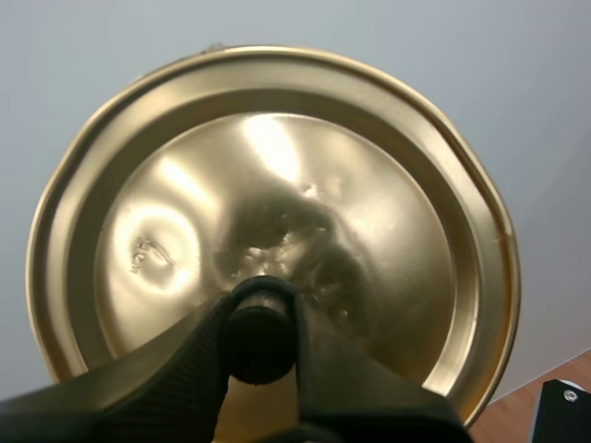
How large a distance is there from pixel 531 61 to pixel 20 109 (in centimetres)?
47.9

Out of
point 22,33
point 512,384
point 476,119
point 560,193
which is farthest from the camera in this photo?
point 512,384

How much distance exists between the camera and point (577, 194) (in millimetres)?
445

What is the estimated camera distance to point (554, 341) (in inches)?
21.58

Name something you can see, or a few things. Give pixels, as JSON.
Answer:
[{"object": "lid", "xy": [274, 226]}]

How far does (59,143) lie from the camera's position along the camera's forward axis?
308 millimetres

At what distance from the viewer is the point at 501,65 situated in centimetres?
36.0

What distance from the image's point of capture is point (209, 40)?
30.2 cm

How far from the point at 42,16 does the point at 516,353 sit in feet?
2.282

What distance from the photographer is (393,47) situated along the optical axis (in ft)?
1.091

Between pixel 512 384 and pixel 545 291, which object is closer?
pixel 545 291

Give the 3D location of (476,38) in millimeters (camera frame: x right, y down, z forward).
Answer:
(170, -177, 345)

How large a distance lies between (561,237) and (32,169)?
1.977 ft

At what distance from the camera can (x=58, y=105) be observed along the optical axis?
11.74 inches

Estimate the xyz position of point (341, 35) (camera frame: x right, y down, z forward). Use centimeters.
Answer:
(3.5, -16.7, 32.1)

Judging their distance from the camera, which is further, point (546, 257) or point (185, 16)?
point (546, 257)

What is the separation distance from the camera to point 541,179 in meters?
0.424

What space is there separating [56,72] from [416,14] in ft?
1.033
